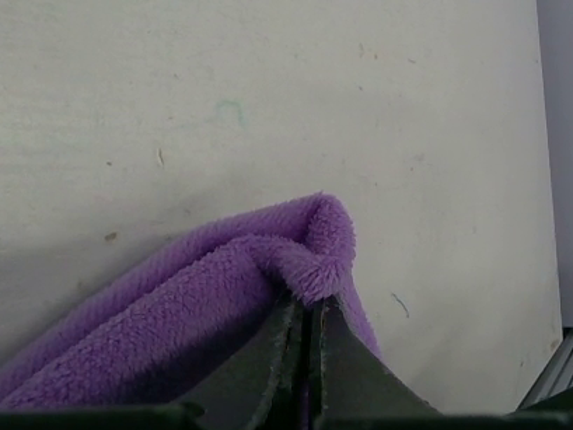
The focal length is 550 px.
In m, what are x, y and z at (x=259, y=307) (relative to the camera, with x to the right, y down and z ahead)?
(-0.007, 0.024, 0.146)

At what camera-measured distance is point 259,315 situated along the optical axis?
14.6cm

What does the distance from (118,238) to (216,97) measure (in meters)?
0.061

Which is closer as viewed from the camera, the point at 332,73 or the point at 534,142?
the point at 332,73

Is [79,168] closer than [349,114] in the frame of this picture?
Yes

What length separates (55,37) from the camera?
0.472ft

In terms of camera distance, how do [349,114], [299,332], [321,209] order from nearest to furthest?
[299,332]
[321,209]
[349,114]

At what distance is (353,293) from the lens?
14.7cm

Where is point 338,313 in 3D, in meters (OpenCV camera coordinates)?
(0.012, 0.022, 0.122)

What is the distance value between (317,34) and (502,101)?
11.97 inches

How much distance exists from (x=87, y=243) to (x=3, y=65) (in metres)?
0.047

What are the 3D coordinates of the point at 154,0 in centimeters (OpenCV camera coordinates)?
(-4.0, -6.5, 17.0)

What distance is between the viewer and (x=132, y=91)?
0.162m

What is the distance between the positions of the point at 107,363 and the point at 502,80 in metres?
0.458

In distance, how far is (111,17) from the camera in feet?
0.516

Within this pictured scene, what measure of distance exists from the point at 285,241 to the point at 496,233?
1.122 ft

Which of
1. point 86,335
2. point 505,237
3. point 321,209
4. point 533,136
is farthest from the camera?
point 533,136

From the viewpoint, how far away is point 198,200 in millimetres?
179

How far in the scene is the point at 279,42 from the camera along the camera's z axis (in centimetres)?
21.9

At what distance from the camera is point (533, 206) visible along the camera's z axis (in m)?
0.549

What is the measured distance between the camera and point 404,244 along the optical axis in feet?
0.977

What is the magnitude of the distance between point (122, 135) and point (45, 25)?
0.108ft

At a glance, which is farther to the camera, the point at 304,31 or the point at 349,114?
the point at 349,114
